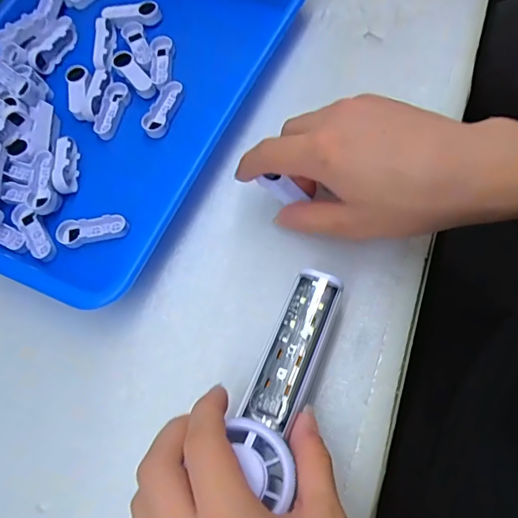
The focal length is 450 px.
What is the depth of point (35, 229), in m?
0.328
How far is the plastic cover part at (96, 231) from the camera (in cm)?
32.8
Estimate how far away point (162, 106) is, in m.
0.361
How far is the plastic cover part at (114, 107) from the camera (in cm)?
36.6
